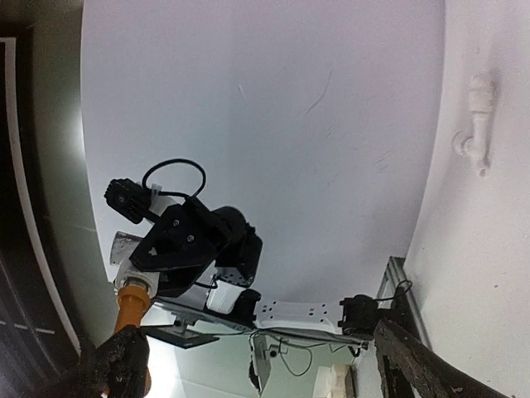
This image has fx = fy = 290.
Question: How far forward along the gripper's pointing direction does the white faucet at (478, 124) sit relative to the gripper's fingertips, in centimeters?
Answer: 27.5 centimeters

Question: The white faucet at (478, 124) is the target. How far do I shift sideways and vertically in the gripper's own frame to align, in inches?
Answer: right 12.5 inches, then up 1.6 inches

